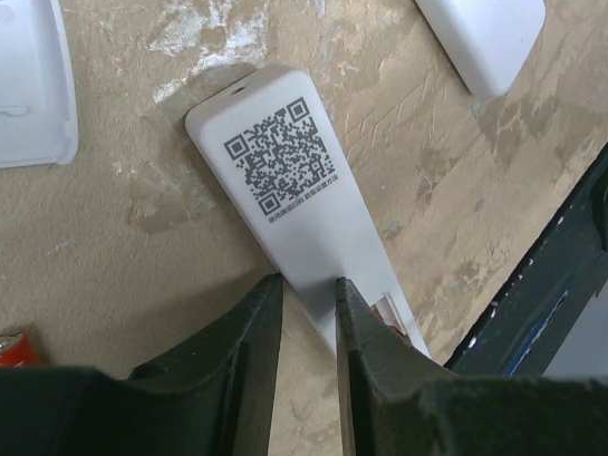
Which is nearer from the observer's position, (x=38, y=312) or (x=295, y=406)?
(x=38, y=312)

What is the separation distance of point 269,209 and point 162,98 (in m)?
0.042

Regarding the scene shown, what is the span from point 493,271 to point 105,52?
9.23 inches

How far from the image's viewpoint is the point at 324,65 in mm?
149

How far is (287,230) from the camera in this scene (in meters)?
0.132

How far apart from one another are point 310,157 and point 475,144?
0.123 metres

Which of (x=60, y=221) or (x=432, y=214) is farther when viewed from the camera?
(x=432, y=214)

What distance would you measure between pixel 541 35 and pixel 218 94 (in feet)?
0.651

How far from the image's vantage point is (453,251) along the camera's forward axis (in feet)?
0.745

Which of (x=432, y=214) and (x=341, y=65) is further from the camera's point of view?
(x=432, y=214)

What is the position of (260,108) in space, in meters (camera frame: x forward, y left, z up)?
(0.115, 0.011, 0.032)

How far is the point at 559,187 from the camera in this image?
0.946 feet

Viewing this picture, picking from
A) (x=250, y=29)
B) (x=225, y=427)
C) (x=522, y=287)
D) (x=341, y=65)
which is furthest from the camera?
(x=522, y=287)

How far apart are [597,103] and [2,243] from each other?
350 millimetres

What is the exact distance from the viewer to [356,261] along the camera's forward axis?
0.153 metres

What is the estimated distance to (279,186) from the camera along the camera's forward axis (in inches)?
4.94

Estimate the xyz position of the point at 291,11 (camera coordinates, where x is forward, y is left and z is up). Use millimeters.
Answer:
(136, 4, 69)

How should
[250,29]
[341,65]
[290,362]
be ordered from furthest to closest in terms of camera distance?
[290,362] > [341,65] > [250,29]

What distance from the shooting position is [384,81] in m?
0.167

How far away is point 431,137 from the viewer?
192 millimetres

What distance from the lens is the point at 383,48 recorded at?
0.162m

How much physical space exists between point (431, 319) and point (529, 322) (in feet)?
0.376

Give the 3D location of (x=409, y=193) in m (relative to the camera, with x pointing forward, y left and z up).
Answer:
(0.194, -0.048, 0.016)
